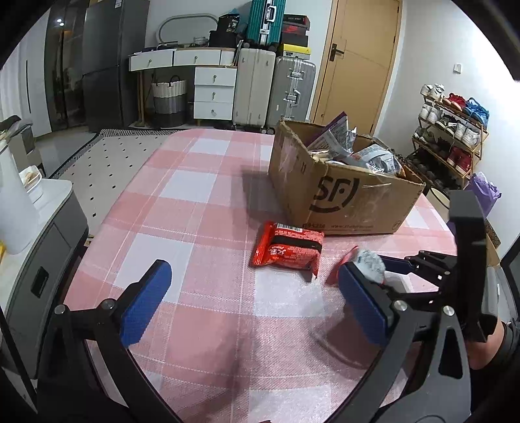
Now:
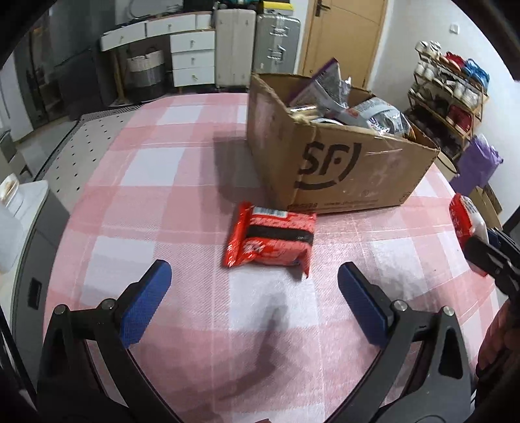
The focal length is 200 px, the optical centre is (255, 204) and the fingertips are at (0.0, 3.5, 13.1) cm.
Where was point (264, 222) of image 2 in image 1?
[285, 233]
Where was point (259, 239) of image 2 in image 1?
[281, 245]
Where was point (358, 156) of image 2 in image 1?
[357, 188]
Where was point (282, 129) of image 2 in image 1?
[304, 166]
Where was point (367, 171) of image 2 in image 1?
[364, 200]
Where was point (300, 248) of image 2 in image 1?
[312, 253]
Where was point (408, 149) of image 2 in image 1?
[396, 183]
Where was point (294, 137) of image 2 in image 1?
[313, 172]
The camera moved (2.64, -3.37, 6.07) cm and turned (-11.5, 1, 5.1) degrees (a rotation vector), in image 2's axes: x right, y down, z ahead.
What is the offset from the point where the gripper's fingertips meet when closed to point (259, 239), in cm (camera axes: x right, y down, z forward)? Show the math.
Same point in image 1: (281, 245)
Lens distortion: small
With the camera's turn undone = (281, 245) rotated by (11.5, -1, -5.1) degrees = (279, 202)
Shift in y = 202 - 239 = -37 px
Pixels from centre = 202 - 204 = -2 px
Depth = (focal length × move down - pixels from centre × move ahead) / shift = (200 × (-3.37) - (-2) × 6.07) / (-37) = (-674 - (-12.14)) / (-37) = -661.86 / (-37) = 17.9 cm
Right of the camera = (x - centre x) × depth / focal length = (259 - 255) × 17.9 / 200 = 0.4 cm
Down from the camera = (y - centre y) × depth / focal length = (239 - 204) × 17.9 / 200 = 3.1 cm
Offset = (right, down, depth) - fingertips = (0.4, 3.1, 17.9) - (0.0, 3.5, 13.1) = (0.4, -0.4, 4.8) cm
Is that point where the fingertips would close? no
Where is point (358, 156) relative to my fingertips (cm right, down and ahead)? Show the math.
Same point in image 1: (357, 188)
Lens distortion: too large to triangulate
Depth by eye ≈ 17.4 cm
Right of the camera ≈ 10.2 cm
Down from the camera ≈ -4.7 cm
Offset = (right, down, depth) - fingertips = (10.2, -4.7, 17.4) - (0.0, 3.5, 13.1) = (10.2, -8.2, 4.3) cm
Is that point where the fingertips would close? no
